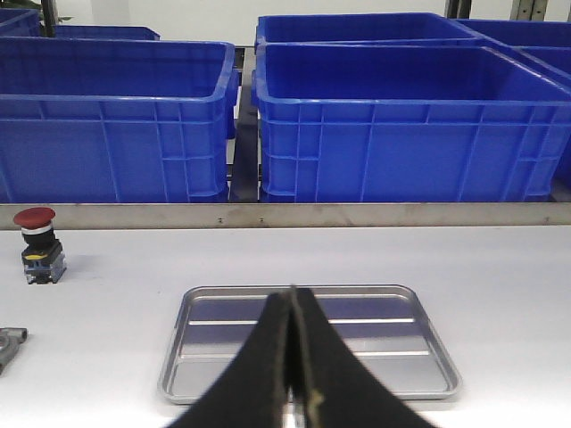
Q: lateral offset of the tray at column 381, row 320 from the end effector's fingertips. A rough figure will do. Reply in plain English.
The left-right offset of the tray at column 381, row 320 with respect to the end effector is 9 cm right.

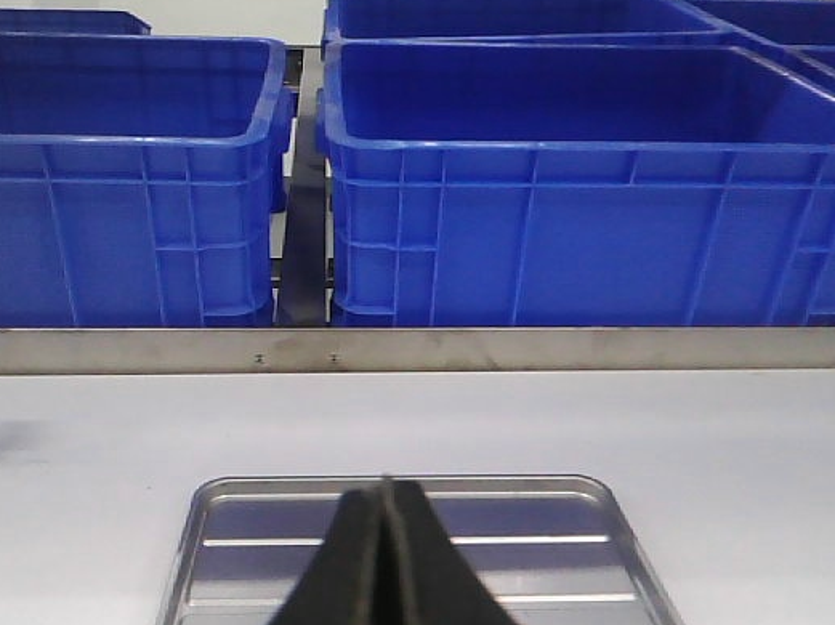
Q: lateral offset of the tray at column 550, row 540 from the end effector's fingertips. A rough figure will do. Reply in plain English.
The left-right offset of the tray at column 550, row 540 with respect to the end effector is 9 cm right.

